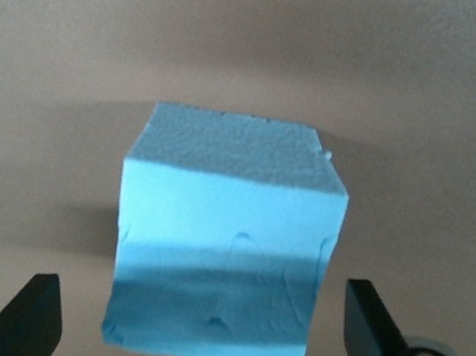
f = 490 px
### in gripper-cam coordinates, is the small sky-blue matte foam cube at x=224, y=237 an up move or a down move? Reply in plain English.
For the jaws to point directly at the small sky-blue matte foam cube at x=224, y=237, the camera frame direction is up.

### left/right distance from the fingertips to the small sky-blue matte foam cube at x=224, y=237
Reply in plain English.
The lateral move that lines the hand up with the small sky-blue matte foam cube at x=224, y=237 is 0.8 cm to the right.

